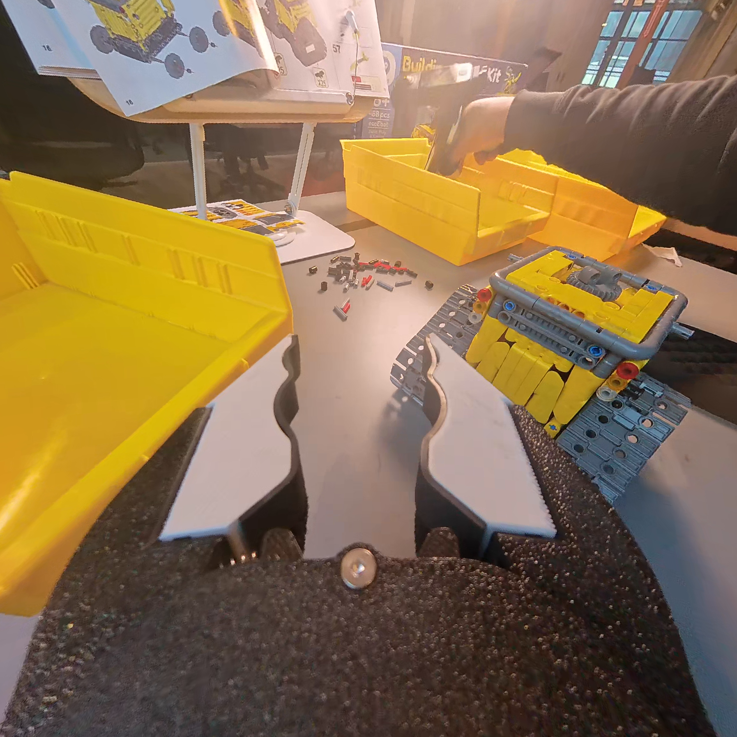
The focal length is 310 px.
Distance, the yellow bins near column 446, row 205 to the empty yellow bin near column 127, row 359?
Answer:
0.40 metres
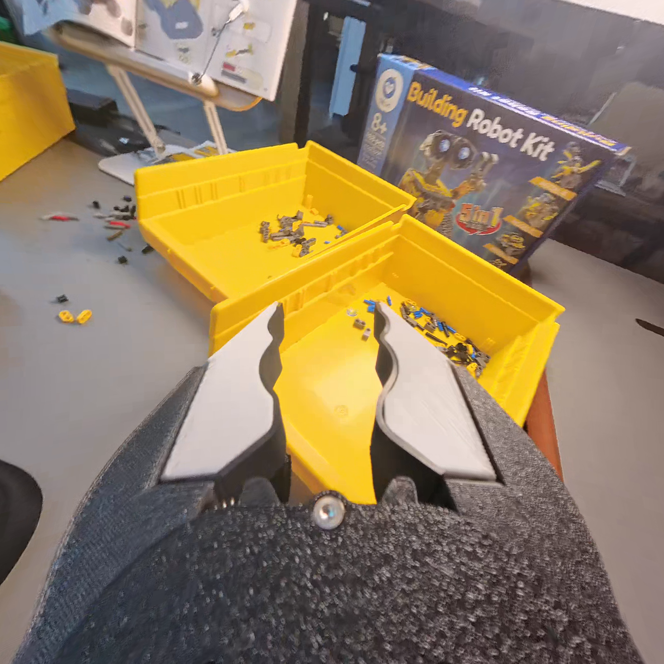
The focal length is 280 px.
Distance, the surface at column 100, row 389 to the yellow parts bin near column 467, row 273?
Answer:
0.40 metres
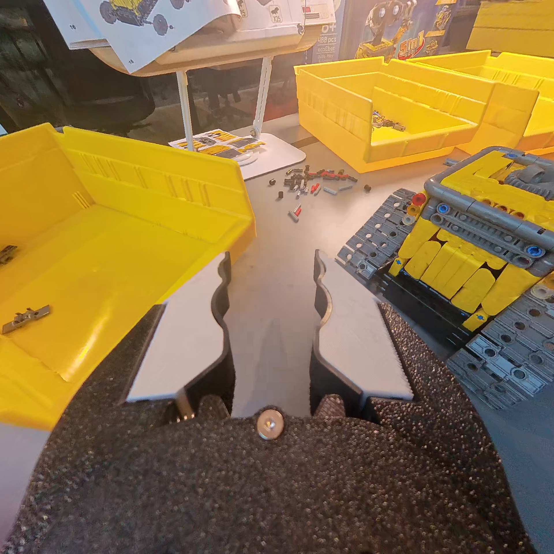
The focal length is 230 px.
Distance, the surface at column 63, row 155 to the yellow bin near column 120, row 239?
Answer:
0.14 metres
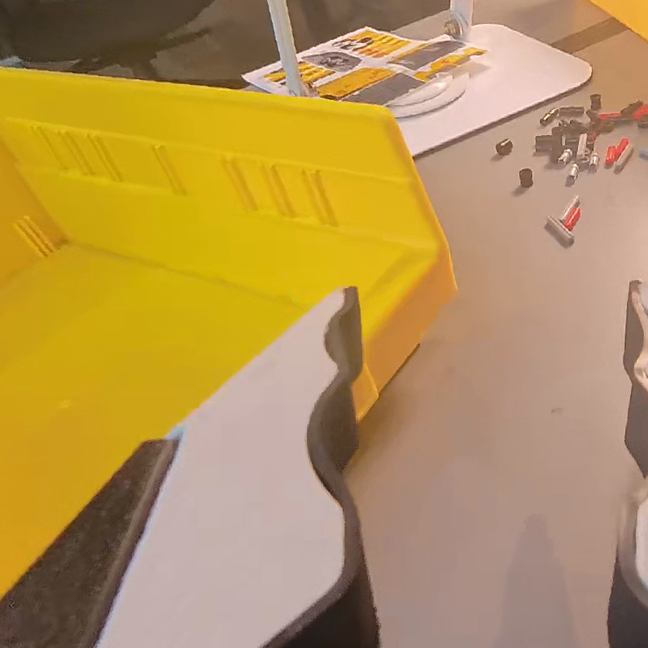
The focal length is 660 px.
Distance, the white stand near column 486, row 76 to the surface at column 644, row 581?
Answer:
0.47 metres
